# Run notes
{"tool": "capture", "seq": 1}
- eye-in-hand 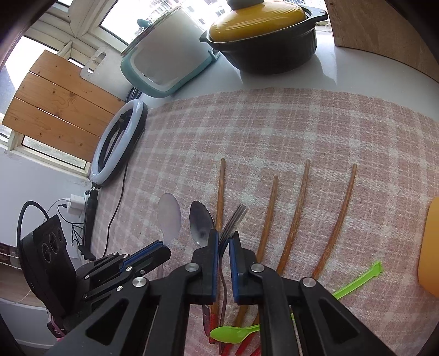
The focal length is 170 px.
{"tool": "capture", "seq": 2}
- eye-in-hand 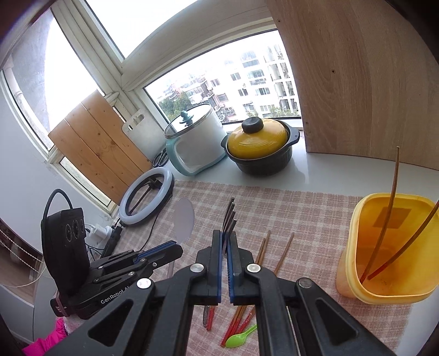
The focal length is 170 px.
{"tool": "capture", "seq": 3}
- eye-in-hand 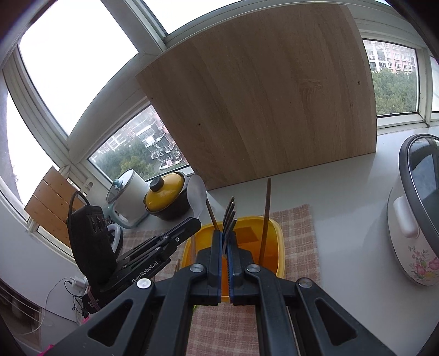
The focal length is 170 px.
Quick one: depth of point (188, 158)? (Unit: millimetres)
Approximately 471 millimeters.
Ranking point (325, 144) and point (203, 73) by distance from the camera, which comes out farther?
I think point (325, 144).
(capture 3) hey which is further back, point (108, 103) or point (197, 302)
Point (108, 103) is deeper.
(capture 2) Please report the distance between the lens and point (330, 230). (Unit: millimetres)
It's about 253 millimeters away.
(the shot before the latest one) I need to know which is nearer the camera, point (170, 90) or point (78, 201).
That would be point (78, 201).
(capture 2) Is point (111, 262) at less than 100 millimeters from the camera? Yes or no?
no
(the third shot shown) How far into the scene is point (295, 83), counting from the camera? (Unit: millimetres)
282 millimeters from the camera.
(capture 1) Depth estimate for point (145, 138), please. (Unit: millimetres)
About 307 millimeters from the camera.
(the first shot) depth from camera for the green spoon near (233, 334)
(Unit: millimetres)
That's 121 millimeters.
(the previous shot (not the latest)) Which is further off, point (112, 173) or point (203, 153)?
Point (112, 173) is further.
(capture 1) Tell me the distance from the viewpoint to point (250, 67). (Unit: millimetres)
It's 188 millimeters away.
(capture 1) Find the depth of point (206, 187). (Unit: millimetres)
I'd say 199 millimeters.
